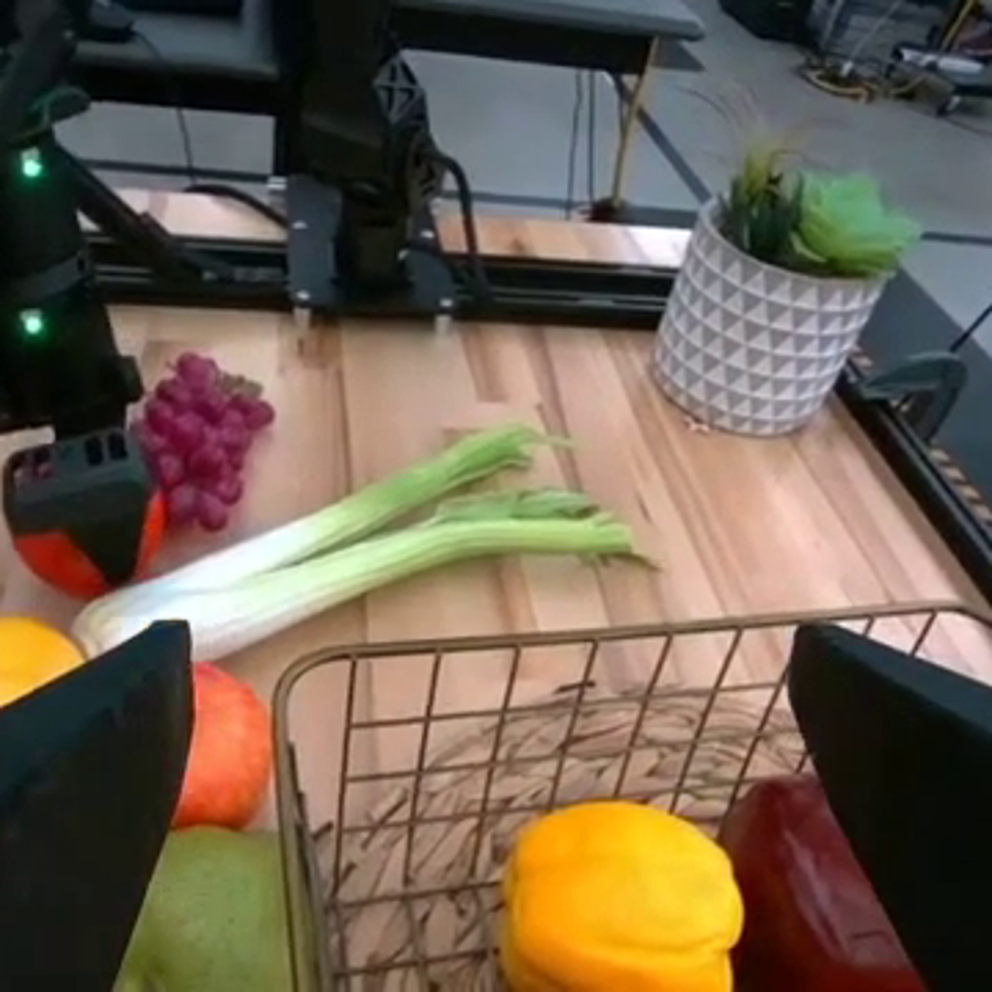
range to the red apple from gripper tips: 259 millimeters.
jaw tip to the long green-white leek at (494, 524) distance: 379 millimeters.
